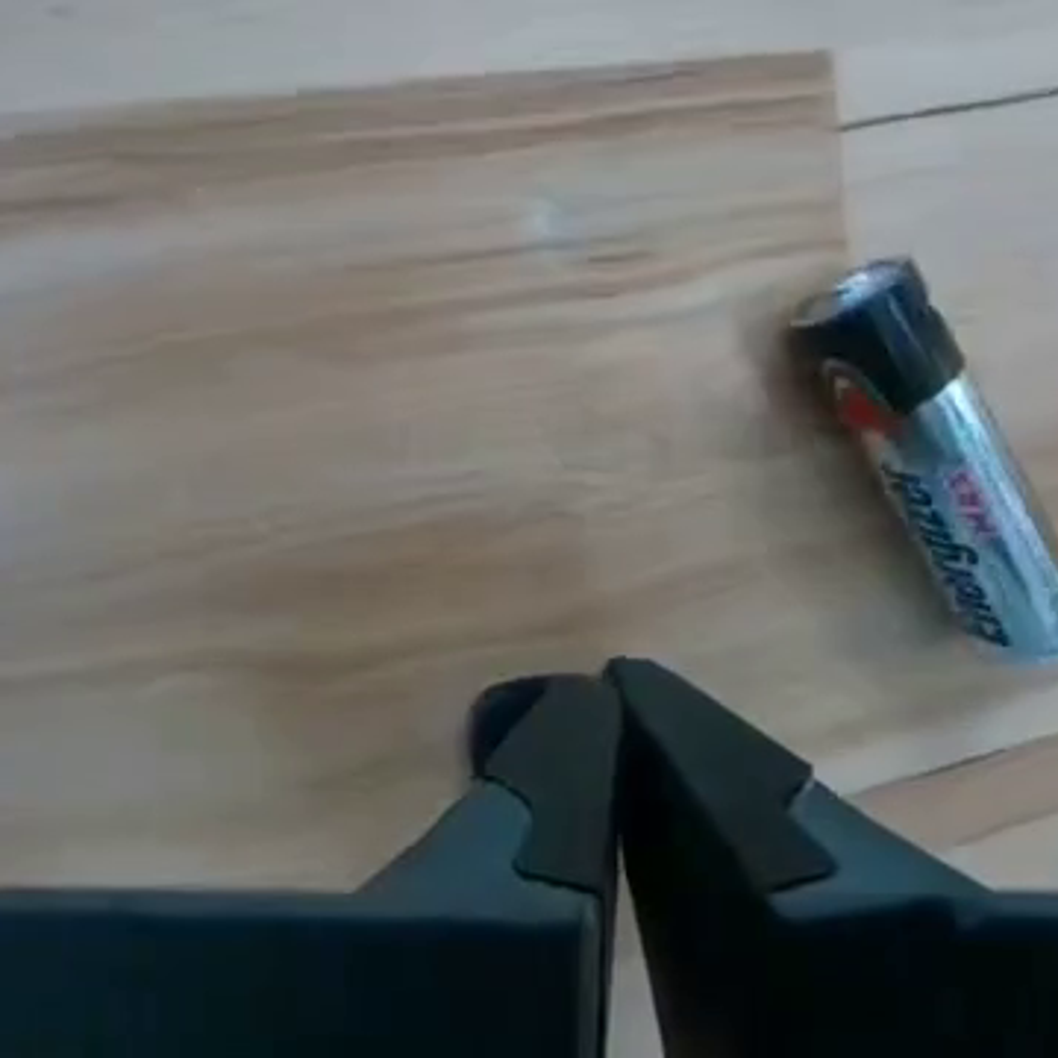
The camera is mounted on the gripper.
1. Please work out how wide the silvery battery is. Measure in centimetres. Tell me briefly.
The silvery battery measures 1.4 cm across.
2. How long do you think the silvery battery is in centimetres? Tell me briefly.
Taking its longest dimension, the silvery battery measures about 5.1 cm.
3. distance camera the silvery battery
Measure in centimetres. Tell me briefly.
The range from the camera to the silvery battery is 10.5 cm.
